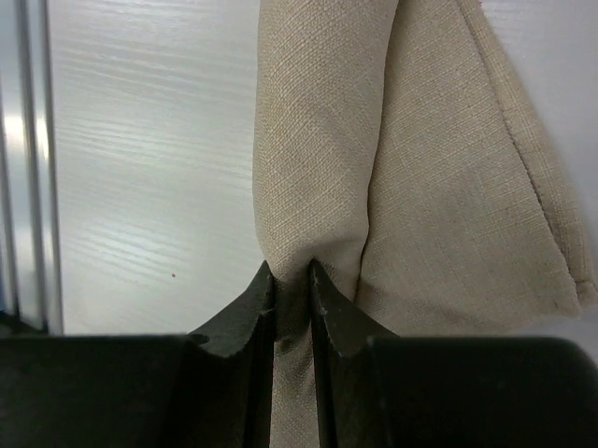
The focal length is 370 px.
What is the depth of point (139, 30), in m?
0.169
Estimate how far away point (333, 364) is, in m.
0.066
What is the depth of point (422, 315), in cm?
14.0
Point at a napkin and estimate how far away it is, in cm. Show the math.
Position in the image: (318, 168)
Opposite edges: (256, 226), (577, 203)
Apparent span = √((577 - 256)² + (226 - 203)²) = 322 px
Actual span ≈ 10.6 cm
Depth = focal length × actual span / apparent span = 370 × 10.6 / 322 = 12.2 cm
